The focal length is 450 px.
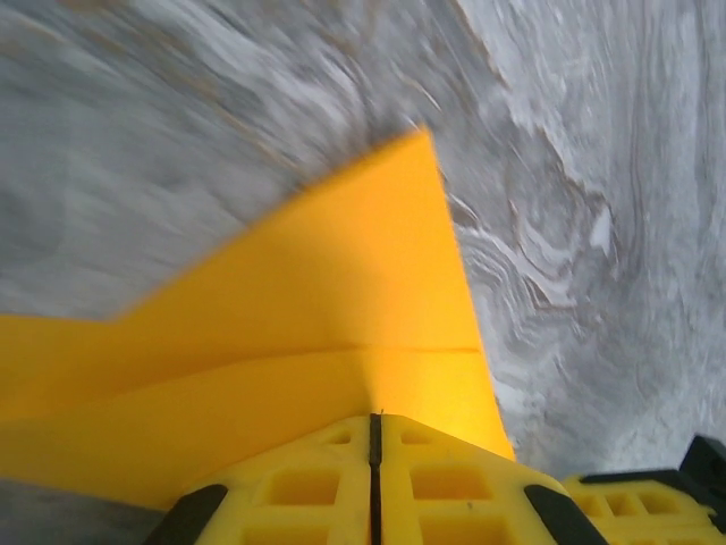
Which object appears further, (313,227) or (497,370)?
(497,370)

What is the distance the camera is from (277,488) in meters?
0.068

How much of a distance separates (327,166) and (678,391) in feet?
1.164

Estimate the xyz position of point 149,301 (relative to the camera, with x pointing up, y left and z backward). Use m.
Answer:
(-0.004, 0.030, -0.061)

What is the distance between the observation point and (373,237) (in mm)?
86

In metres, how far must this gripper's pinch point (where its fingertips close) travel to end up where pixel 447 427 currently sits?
0.030

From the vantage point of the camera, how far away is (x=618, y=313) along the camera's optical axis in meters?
0.202

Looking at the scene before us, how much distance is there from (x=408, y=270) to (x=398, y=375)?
0.023 m

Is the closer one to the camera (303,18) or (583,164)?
(303,18)

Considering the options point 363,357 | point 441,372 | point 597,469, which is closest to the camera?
point 363,357

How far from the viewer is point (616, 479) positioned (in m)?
0.160

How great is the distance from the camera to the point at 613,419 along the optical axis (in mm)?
221

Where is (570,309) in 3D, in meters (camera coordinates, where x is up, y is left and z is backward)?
(-0.013, -0.074, -0.163)

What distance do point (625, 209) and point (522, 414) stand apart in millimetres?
101

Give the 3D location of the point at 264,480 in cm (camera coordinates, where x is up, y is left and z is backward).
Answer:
(-3.0, 1.5, -6.5)

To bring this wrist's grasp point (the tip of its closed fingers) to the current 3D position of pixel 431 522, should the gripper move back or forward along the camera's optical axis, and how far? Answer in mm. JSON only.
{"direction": "back", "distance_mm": 36}

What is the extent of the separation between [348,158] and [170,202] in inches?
1.31

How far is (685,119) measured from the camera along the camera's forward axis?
229mm

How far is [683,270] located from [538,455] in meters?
0.189

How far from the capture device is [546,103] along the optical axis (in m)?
0.128

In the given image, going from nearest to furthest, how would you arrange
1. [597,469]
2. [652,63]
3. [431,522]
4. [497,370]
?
1. [431,522]
2. [497,370]
3. [652,63]
4. [597,469]

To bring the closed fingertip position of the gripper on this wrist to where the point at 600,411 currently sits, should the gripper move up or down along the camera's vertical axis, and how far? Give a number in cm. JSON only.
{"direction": "down", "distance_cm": 2.9}

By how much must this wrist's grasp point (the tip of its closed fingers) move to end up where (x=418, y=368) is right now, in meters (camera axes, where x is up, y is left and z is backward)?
(0.013, -0.010, -0.008)

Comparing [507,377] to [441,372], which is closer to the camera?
[441,372]

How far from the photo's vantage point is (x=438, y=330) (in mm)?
105

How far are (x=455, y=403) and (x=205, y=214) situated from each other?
81 millimetres

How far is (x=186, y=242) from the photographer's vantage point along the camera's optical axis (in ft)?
0.209
